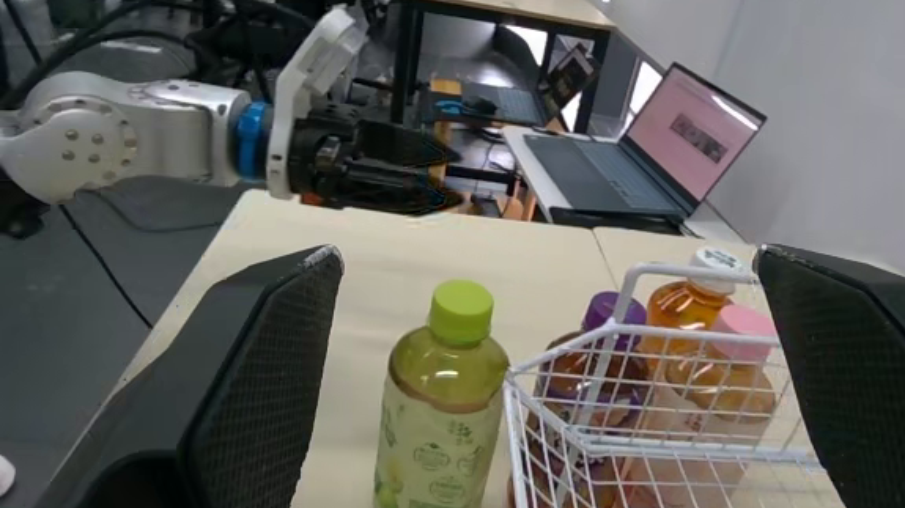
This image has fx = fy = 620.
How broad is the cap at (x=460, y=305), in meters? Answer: About 0.029 m.
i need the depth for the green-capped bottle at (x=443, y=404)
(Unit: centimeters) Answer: I'd estimate 30.1 cm.
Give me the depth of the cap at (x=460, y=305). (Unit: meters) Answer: 0.305 m.
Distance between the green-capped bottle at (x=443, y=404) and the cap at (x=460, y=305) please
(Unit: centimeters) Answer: They're about 4.9 cm apart.
